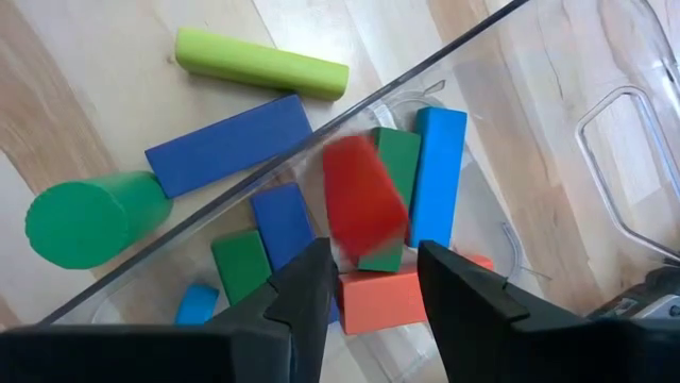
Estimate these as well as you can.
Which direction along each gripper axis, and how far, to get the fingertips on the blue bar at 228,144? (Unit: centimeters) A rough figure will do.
Looks like 7 cm left, 2 cm up and 6 cm forward.
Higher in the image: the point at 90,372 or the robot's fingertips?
The robot's fingertips are higher in the image.
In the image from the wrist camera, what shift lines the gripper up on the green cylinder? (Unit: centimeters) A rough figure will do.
The move is 10 cm left and 1 cm up.
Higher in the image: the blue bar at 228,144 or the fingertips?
The blue bar at 228,144 is higher in the image.
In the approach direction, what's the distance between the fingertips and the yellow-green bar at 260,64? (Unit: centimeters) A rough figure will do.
7 cm ahead.
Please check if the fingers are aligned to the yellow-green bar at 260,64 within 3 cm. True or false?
False.
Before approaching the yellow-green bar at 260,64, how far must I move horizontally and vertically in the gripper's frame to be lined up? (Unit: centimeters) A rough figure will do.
Aligning the claw with the yellow-green bar at 260,64 in the tool frame takes 5 cm left and 6 cm up.
